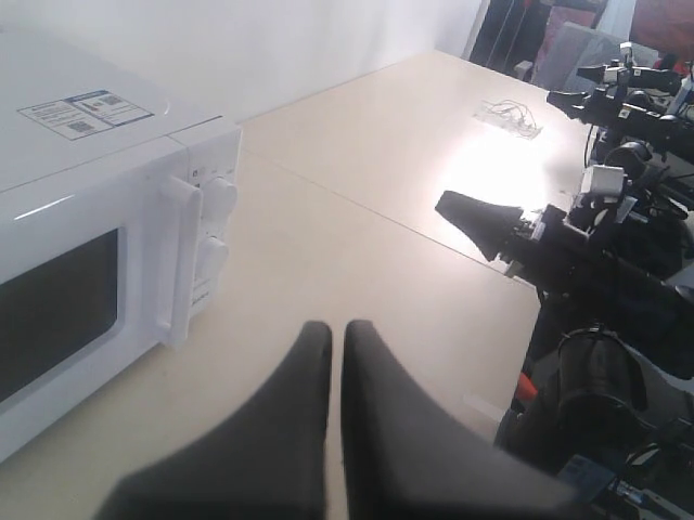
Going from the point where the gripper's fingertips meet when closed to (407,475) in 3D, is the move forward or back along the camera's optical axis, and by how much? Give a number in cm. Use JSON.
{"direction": "back", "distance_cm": 6.1}

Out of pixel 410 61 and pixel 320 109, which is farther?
pixel 410 61

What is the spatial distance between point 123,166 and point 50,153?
0.057 meters

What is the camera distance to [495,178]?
1173 mm

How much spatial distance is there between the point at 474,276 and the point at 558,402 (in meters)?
0.367

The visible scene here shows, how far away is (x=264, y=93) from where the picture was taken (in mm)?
1150

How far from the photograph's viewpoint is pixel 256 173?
0.972m

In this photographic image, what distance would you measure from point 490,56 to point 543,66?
0.283m

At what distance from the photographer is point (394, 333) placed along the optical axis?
0.710 metres

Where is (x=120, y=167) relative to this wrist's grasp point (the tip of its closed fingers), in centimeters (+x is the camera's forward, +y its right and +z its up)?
(29.7, -17.6, 8.5)

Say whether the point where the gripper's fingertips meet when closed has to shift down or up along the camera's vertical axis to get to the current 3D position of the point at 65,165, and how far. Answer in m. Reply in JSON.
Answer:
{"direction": "up", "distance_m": 0.086}

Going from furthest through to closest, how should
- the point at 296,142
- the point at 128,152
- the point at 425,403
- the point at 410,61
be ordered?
the point at 410,61 → the point at 296,142 → the point at 128,152 → the point at 425,403

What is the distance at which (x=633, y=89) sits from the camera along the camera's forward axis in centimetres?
138.4

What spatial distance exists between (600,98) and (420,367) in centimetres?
68.5

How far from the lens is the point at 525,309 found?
2.682 ft

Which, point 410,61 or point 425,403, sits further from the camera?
point 410,61

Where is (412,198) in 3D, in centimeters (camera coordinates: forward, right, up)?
(101.8, 12.9, 7.1)

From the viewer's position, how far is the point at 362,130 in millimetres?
1233

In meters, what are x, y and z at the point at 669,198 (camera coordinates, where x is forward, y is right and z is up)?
(1.060, 0.638, 0.073)

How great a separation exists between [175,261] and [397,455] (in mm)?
441

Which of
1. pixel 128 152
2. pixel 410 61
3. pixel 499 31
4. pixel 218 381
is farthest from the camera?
pixel 499 31

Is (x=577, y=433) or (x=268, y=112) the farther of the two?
(x=268, y=112)

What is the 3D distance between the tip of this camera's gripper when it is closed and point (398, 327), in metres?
0.611

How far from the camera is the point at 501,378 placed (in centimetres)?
69.1

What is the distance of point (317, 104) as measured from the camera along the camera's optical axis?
4.283 ft

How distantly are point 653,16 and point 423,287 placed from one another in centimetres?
231.9

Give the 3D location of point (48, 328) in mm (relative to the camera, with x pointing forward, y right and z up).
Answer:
(408, -224, -70)
